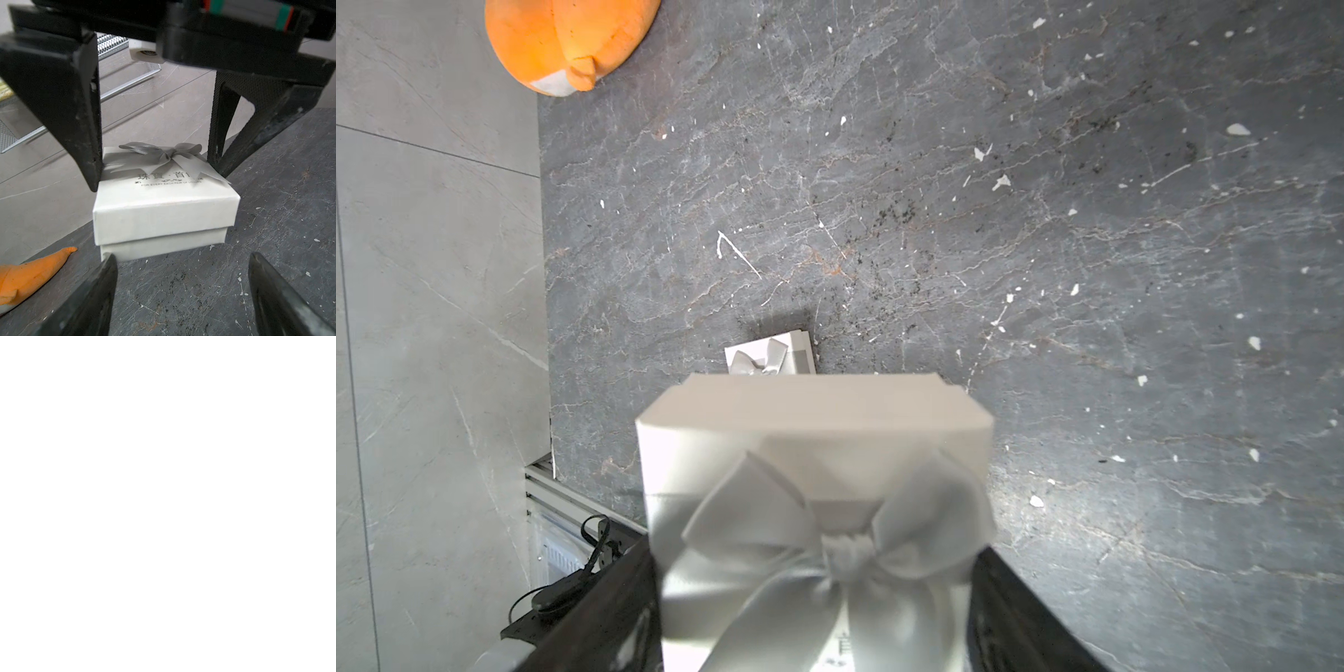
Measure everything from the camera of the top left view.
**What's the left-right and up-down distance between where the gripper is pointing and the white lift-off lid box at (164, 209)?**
Left: 0.9 centimetres; up: 2.6 centimetres.

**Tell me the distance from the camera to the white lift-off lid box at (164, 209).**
9.2 centimetres.

